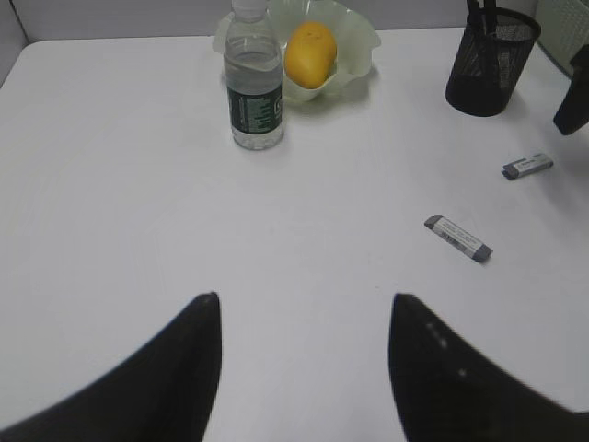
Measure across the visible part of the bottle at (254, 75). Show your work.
Real size ≈ 5.7 cm
Edge pixels: (225, 75), (282, 75)
Size in the image = 282 - 225 = 57 px
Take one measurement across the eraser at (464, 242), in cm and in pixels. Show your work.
Real size ≈ 6.4 cm
Edge pixels: (428, 218), (488, 258)
Size in the image = sqrt((488 - 428)^2 + (258 - 218)^2) = 72 px
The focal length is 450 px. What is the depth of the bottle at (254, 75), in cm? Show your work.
Distance from the camera = focal length * real size / size in the image = 450 * 5.7 / 57 = 45.0 cm
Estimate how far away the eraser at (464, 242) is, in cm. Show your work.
Distance from the camera = focal length * real size / size in the image = 450 * 6.4 / 72 = 40.0 cm
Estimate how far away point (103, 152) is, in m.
0.509
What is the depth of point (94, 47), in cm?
66.4
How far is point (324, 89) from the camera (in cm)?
56.7
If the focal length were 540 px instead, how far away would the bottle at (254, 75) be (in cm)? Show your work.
Distance from the camera = focal length * real size / size in the image = 540 * 5.7 / 57 = 54.0 cm
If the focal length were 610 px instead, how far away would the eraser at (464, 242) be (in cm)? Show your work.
Distance from the camera = focal length * real size / size in the image = 610 * 6.4 / 72 = 54.2 cm
